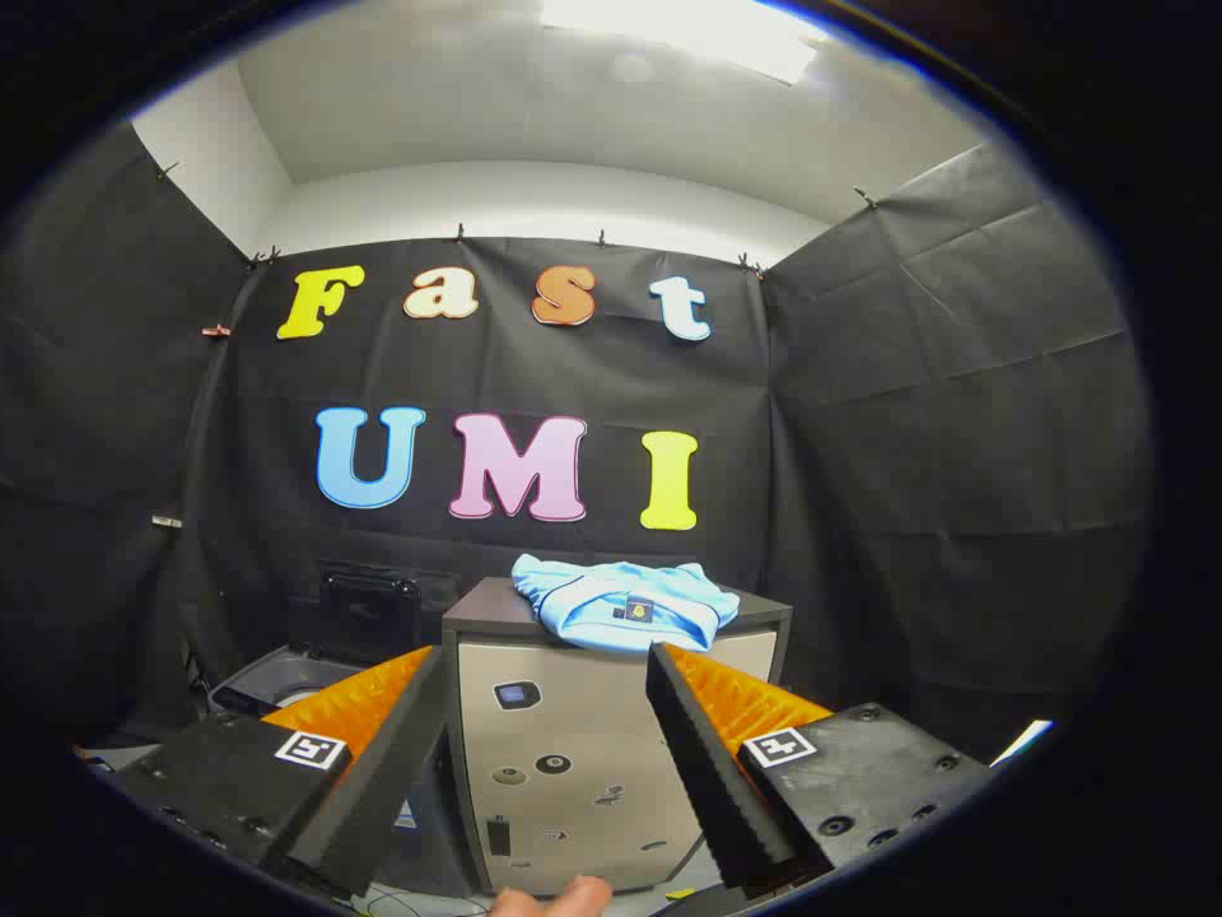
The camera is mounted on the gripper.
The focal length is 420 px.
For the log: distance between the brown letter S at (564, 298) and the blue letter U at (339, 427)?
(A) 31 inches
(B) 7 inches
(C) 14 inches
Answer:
(A)
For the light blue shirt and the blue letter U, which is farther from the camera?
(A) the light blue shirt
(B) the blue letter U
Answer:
(B)
